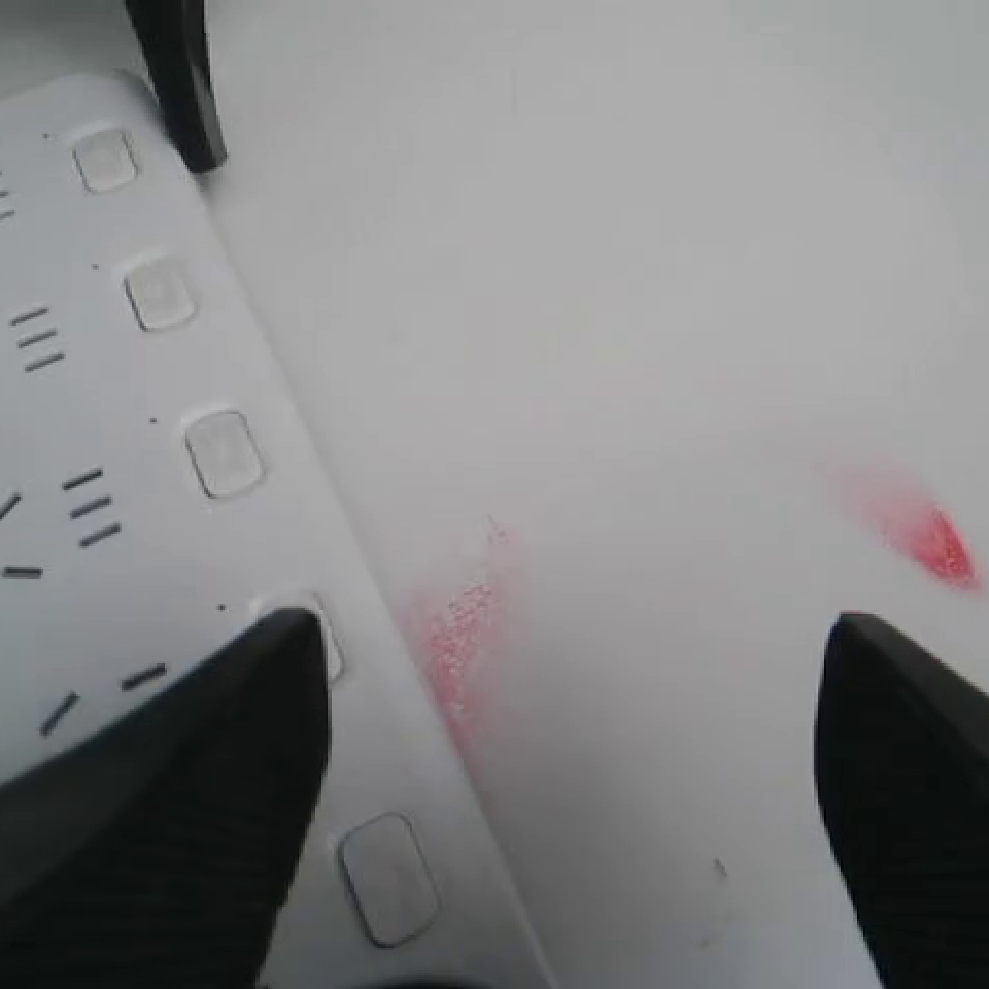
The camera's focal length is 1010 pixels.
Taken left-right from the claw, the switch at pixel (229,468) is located 6.4 centimeters to the left.
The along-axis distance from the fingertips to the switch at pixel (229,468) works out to 8.2 centimeters.
